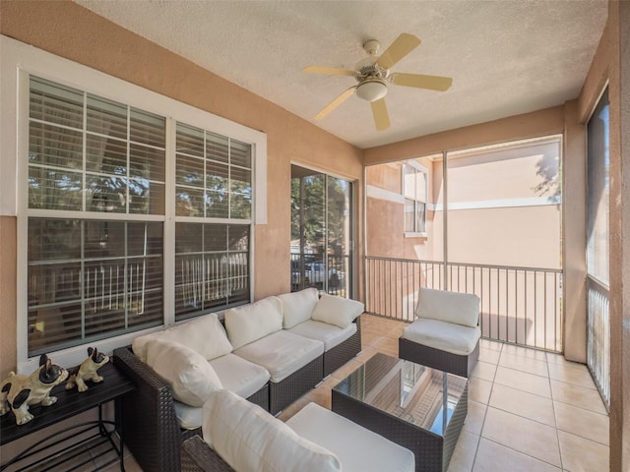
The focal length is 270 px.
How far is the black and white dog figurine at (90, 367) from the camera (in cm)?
165.1
